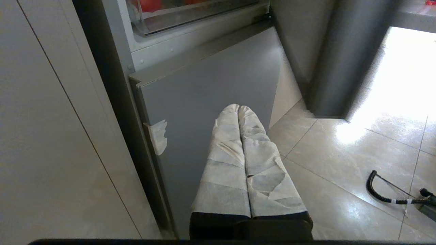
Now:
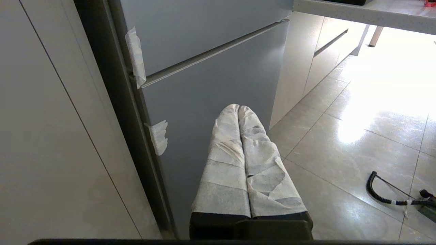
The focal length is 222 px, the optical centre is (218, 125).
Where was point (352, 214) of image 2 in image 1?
[352, 213]
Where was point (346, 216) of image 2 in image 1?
[346, 215]
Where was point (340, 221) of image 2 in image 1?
[340, 220]
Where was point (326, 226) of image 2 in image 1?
[326, 225]
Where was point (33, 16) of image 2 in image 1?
[31, 16]
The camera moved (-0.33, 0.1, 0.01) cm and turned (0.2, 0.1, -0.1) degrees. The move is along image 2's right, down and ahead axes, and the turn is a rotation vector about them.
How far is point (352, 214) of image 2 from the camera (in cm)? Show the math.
In image 1: (352, 213)
Lens distortion: small
With the camera's turn undone = (352, 213) rotated by (-0.2, -0.1, 0.1) degrees = (352, 214)
Shift in x = 352 − 352 = 0 px, too small to triangulate
Depth ≈ 100.9 cm
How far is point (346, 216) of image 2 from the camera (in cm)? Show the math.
In image 1: (346, 215)
Lens distortion: small
With the camera's turn undone = (346, 215) rotated by (-0.2, -0.1, 0.1) degrees = (346, 216)
Shift in x = 346 − 346 = 0 px, too small to triangulate
Depth ≈ 99.9 cm
